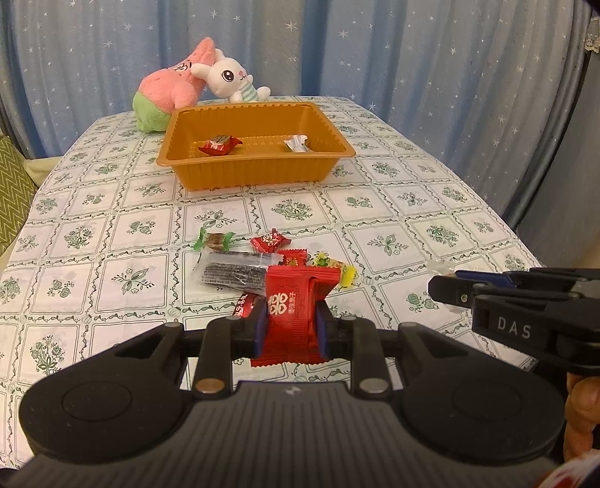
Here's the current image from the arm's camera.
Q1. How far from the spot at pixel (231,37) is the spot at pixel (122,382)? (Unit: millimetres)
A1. Best guess: 955 mm.

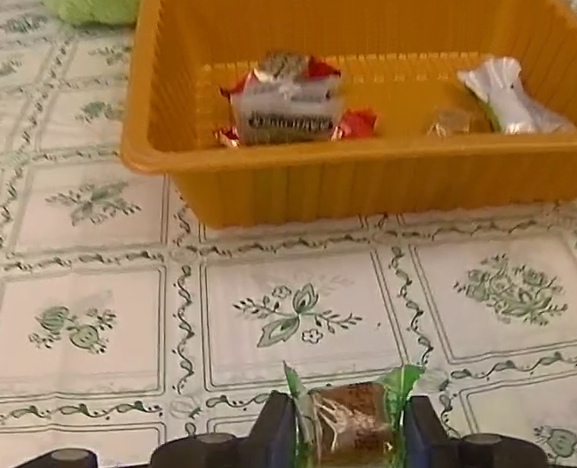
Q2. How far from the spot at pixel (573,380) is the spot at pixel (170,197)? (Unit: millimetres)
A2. Best guess: 223 mm.

